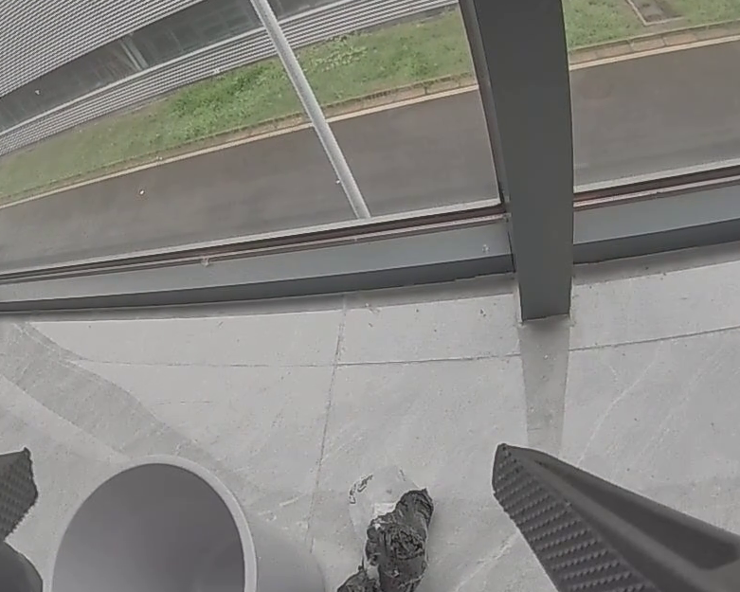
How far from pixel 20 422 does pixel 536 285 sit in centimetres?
93.8

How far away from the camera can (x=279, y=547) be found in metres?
0.440

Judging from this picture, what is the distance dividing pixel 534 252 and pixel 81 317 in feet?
2.834

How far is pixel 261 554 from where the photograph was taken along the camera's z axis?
381 millimetres

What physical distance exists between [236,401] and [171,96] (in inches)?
18.04

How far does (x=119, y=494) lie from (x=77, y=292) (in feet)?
1.986

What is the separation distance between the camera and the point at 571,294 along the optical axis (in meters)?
0.681

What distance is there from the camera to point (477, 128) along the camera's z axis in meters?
0.622

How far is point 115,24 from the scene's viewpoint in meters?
0.480

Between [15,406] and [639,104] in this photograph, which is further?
[15,406]

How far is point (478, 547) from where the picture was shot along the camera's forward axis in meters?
0.550

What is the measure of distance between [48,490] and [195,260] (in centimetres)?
49.2

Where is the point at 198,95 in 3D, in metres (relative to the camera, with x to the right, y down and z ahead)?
(-0.220, -0.263, 0.579)

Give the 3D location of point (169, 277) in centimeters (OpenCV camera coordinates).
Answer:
(-36.5, -2.8, 84.9)

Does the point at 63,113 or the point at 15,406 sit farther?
the point at 15,406

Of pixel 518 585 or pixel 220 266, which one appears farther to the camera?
pixel 220 266

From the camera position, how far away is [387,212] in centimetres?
75.7

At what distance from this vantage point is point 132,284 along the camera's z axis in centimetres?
86.8

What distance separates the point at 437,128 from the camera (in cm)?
62.3

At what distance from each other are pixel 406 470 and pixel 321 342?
0.226m

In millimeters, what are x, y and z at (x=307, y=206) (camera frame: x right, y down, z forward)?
(-95, -138, 753)
